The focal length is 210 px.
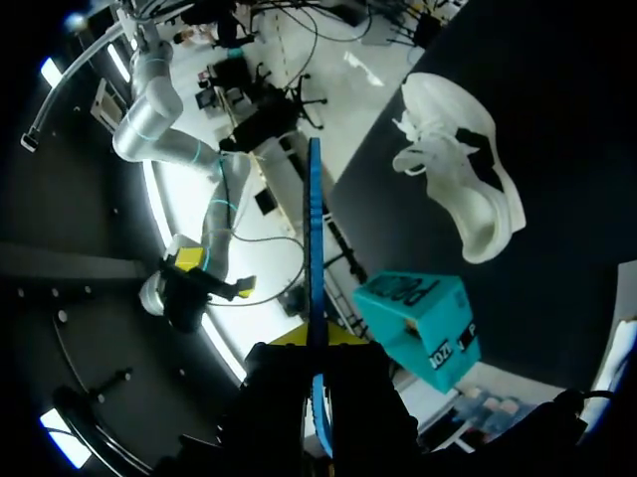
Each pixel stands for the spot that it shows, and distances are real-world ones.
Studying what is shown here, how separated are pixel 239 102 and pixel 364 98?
2971mm

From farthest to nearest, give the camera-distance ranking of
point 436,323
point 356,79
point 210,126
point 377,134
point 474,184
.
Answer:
1. point 210,126
2. point 356,79
3. point 377,134
4. point 436,323
5. point 474,184

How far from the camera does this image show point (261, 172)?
2.581 meters

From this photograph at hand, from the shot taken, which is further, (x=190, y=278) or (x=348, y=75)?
(x=348, y=75)

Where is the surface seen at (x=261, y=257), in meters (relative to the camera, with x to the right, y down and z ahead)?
(-0.872, 0.208, 3.080)

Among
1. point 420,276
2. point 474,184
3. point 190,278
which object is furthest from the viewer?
point 420,276

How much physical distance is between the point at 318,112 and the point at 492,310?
2306 mm

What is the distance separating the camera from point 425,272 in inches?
20.64

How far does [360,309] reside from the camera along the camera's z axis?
0.753m

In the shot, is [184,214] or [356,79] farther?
[184,214]

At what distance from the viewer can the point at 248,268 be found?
3034 millimetres

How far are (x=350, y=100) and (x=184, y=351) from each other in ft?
12.299

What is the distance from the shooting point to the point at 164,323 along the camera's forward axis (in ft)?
7.829

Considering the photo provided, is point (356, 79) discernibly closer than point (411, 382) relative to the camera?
Yes

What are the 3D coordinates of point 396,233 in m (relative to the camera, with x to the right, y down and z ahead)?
(0.222, -0.032, 0.576)

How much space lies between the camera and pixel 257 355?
70 mm

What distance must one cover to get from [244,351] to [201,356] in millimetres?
718

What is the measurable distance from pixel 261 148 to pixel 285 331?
2912mm

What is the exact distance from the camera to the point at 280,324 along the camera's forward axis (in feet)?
9.958

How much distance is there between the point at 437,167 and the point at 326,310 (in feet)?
9.245

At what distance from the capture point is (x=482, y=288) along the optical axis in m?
0.342

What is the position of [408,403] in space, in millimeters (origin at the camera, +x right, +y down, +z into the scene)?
(1341, 2407, 2267)

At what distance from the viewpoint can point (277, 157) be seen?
3341mm
